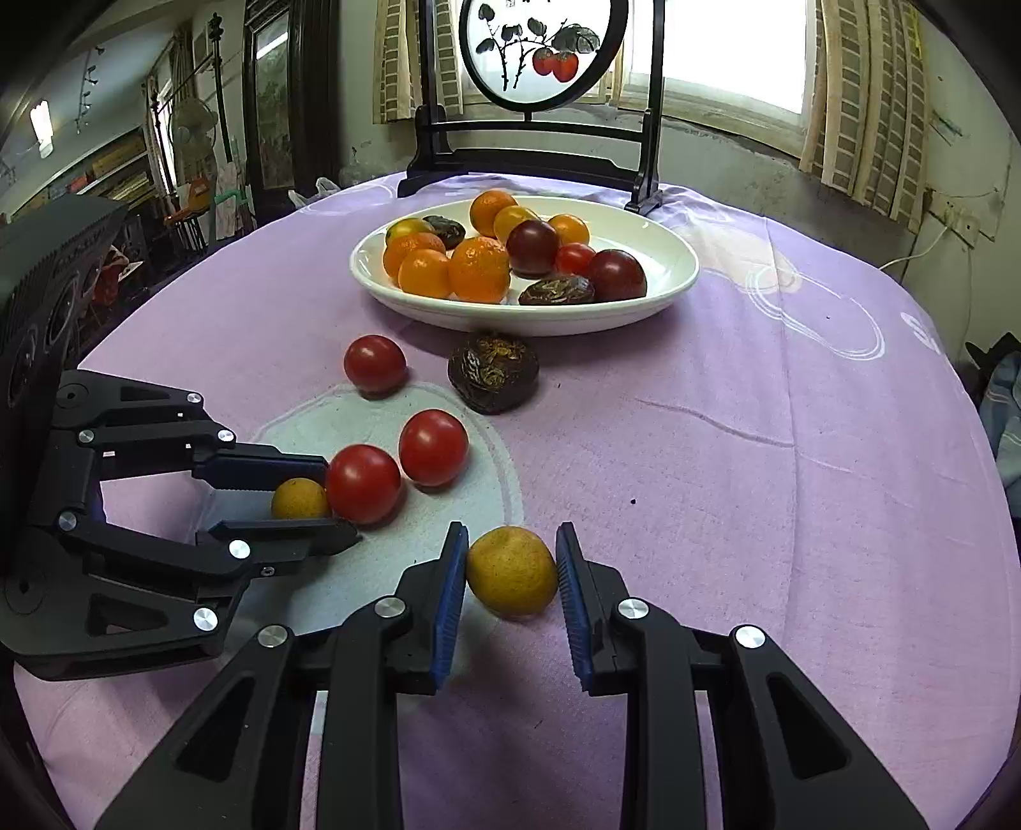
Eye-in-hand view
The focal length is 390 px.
**Question:** Does the white plate at (668, 260) come after or before the image centre in a right-to-left scan?
[A] after [B] before
**Answer:** B

**Question:** Suppose the image were accidentally flipped top-to-bottom. On which side of centre would the white plate at (668, 260) then be, left or right?
[A] right [B] left
**Answer:** A

